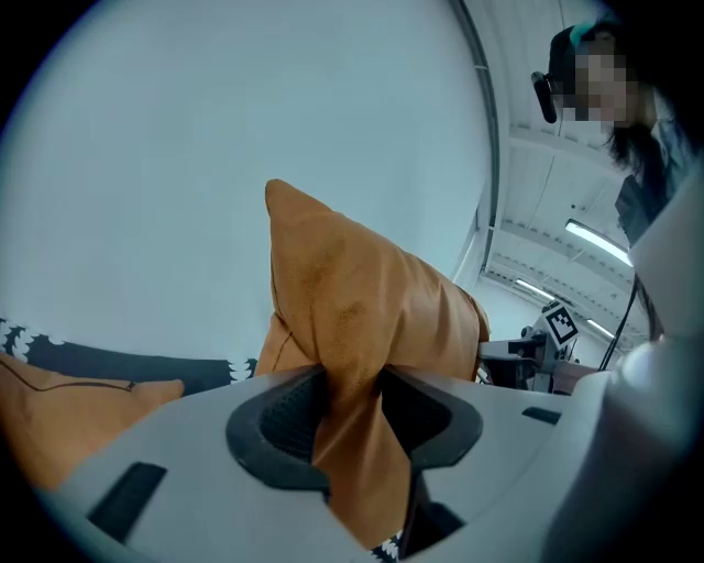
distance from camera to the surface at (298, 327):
4.4 in
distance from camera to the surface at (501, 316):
137.9 in
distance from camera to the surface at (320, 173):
11.6 in
